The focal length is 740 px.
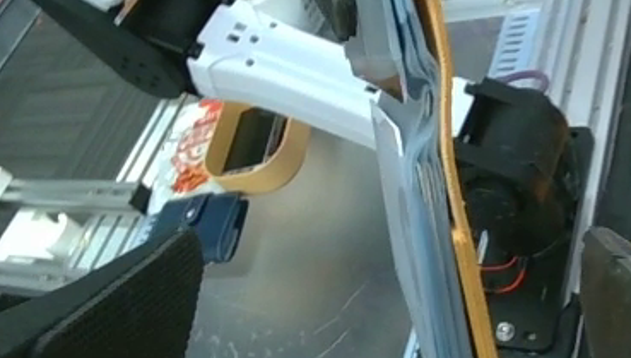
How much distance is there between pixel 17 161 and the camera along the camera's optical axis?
2.875 meters

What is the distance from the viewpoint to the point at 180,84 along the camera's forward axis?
52.3 cm

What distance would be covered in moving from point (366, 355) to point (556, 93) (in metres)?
0.285

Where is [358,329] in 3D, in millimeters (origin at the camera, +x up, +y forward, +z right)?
(-124, 614, 38)

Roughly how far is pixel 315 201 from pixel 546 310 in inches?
10.70

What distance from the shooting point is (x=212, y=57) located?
507 mm

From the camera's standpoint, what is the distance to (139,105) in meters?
2.661

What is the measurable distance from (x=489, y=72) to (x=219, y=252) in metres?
0.314

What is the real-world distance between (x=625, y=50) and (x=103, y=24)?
17.49 inches

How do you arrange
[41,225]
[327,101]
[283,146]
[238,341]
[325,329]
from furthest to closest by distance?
1. [41,225]
2. [283,146]
3. [238,341]
4. [325,329]
5. [327,101]

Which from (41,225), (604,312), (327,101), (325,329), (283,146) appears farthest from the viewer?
(41,225)

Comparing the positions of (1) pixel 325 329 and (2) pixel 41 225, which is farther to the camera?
(2) pixel 41 225

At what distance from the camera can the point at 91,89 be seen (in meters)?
2.916

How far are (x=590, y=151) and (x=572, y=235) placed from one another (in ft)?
0.278

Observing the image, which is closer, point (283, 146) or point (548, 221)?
point (548, 221)

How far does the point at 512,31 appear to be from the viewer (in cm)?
71.9

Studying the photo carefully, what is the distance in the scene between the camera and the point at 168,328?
0.437ft

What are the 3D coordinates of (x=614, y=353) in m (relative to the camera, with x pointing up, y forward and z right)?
(-0.029, 0.116, 0.049)

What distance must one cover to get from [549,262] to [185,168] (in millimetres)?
447

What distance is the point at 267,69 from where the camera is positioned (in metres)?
0.501

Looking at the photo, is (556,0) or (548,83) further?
(556,0)

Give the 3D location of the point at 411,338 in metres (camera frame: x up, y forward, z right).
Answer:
(-0.125, 0.584, 0.078)

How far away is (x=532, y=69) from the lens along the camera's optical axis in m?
0.677
